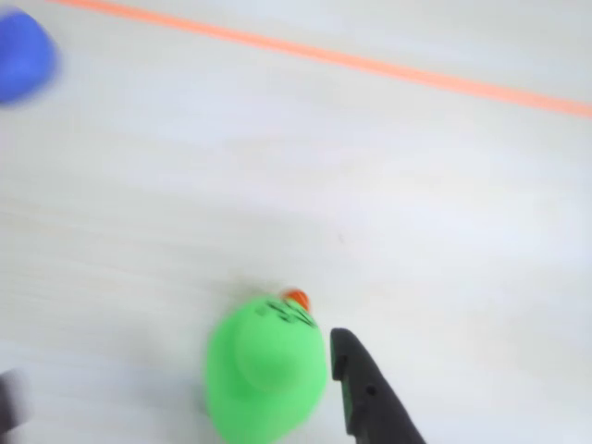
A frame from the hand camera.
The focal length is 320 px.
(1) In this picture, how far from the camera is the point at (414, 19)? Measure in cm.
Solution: 23.8 centimetres
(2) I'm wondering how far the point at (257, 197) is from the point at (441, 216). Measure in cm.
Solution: 11.8 centimetres
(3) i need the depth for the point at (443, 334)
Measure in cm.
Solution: 17.5 centimetres
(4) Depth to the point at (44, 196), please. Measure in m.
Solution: 0.177 metres
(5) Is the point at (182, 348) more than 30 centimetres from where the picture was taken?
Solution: no
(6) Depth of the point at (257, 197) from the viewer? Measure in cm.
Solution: 19.6 centimetres
